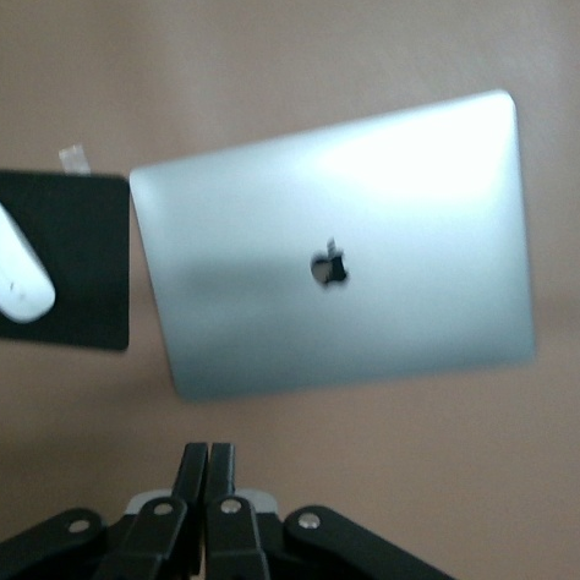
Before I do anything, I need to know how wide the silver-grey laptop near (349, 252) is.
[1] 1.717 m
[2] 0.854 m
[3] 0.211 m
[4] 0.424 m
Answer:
[3]
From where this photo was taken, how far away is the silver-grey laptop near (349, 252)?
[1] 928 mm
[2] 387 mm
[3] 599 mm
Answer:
[2]
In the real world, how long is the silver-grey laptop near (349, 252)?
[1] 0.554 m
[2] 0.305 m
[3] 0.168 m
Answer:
[2]
